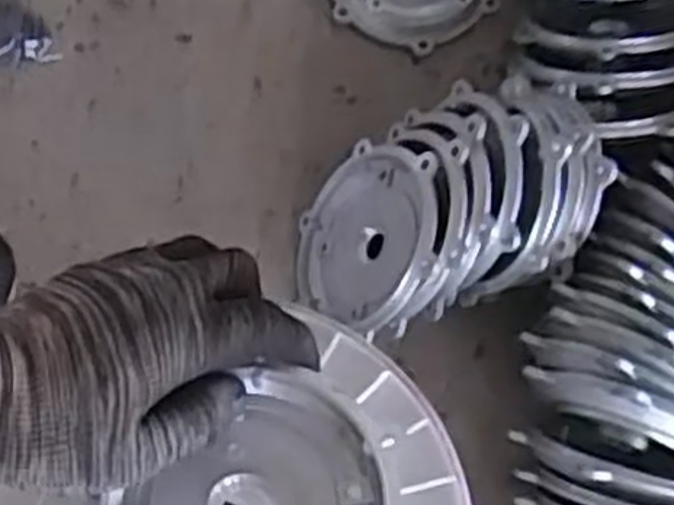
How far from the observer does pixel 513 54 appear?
2.616ft

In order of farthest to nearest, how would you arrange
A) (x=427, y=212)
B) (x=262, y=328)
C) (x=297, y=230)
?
1. (x=297, y=230)
2. (x=427, y=212)
3. (x=262, y=328)

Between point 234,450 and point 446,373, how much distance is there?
1.152ft

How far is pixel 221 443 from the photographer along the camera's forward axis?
0.42 meters

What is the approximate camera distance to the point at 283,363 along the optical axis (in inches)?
16.73

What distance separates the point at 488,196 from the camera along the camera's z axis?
631mm

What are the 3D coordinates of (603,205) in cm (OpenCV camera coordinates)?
(16.7, -2.8, 67.3)

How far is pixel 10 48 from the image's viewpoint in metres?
0.74

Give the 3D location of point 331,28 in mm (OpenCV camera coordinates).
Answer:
(-7, -171, 802)

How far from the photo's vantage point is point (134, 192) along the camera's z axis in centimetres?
71.3

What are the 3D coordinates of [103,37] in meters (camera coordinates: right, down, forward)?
(-0.183, -0.167, 0.780)

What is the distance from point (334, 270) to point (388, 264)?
0.04m

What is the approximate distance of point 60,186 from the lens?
0.71 m

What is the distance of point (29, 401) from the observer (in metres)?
0.36

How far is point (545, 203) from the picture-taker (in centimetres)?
62.8

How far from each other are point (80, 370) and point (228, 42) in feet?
1.51

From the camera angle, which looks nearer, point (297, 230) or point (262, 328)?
point (262, 328)

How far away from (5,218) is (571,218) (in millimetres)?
386

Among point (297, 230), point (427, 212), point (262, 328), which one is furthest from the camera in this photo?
point (297, 230)

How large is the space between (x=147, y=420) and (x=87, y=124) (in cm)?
42.1

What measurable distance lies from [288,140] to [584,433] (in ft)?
0.98
